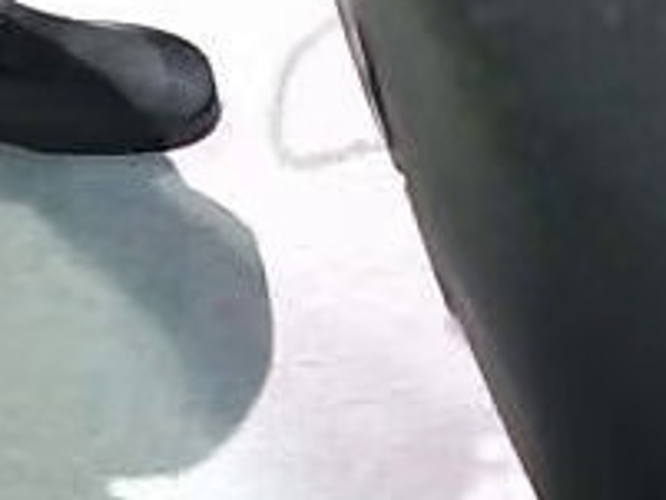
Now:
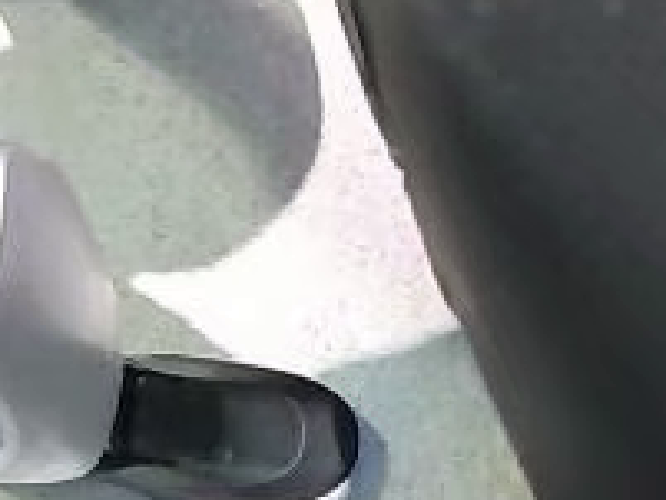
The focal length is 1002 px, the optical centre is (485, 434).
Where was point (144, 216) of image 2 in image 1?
[80, 412]
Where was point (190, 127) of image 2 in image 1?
[135, 330]
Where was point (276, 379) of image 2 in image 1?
out of view
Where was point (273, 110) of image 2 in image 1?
[218, 319]
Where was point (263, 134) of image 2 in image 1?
[207, 340]
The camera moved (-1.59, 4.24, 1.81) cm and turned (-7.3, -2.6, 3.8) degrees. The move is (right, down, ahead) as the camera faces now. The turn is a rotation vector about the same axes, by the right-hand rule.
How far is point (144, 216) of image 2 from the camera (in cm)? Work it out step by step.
In image 1: (80, 412)
Lens distortion: small
Without the rotation = (80, 412) rotated by (7.3, 2.6, -3.8) degrees = (124, 310)
Parallax in y = 310 - 216 = 94 px
Pixels from centre = 310 - 434 = -124 px
Depth = (focal length * move down - pixels from centre * move ahead) / parallax = (1002 * 4.24 - (-124) * 1.81) / 94 = (4248.48 - (-224.44)) / 94 = 4472.92 / 94 = 47.6 cm
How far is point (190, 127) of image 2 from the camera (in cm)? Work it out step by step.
In image 1: (135, 330)
Lens distortion: small
Without the rotation = (135, 330) rotated by (7.3, 2.6, -3.8) degrees = (168, 223)
Parallax in y = 223 - 127 = 96 px
Pixels from centre = 223 - 434 = -211 px
Depth = (focal length * move down - pixels from centre * move ahead) / parallax = (1002 * 4.24 - (-211) * 1.81) / 96 = (4248.48 - (-381.91)) / 96 = 4630.39 / 96 = 48.2 cm
